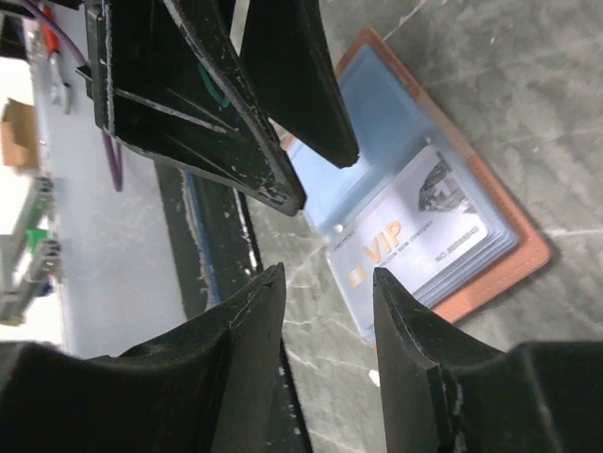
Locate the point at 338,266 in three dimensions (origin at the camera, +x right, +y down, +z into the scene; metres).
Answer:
(0.022, 0.023, 0.231)

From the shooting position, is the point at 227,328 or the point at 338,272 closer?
the point at 227,328

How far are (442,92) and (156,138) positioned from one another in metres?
0.135

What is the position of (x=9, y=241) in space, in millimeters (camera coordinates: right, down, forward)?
(-607, 31, 915)

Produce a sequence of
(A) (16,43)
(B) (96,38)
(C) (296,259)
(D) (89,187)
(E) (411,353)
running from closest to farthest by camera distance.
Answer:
(E) (411,353)
(B) (96,38)
(C) (296,259)
(D) (89,187)
(A) (16,43)

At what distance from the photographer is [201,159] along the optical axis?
17.3 cm

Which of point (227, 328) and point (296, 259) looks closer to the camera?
point (227, 328)

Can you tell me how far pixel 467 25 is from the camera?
18.8 centimetres

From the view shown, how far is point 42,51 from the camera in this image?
31.85 inches

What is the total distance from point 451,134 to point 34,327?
1103mm

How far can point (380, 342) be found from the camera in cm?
10.8

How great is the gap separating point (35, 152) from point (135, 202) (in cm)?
240.0

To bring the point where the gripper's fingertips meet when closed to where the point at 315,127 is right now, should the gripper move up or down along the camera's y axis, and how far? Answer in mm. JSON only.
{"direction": "up", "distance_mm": 66}

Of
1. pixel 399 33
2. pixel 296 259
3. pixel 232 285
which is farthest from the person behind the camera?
pixel 232 285

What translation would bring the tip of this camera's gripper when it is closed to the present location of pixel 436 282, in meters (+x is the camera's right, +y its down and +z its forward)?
(0.053, 0.008, 0.034)

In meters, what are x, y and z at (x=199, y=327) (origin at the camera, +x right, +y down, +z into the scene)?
(-0.022, 0.022, 0.091)

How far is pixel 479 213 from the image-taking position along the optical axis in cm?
16.9

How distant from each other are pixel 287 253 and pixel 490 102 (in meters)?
0.163

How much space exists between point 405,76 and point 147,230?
1.103 feet

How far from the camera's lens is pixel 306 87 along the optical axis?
0.629 ft

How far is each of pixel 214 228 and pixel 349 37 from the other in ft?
0.628

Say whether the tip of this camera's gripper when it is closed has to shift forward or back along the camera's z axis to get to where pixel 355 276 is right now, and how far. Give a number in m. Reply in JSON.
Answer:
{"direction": "forward", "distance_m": 0.072}

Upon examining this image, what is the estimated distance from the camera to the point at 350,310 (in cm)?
22.3

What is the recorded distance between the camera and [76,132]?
0.650 metres

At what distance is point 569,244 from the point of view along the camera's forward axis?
0.156m

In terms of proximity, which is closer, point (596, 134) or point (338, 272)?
point (596, 134)

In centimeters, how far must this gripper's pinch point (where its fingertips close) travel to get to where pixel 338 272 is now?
8.3
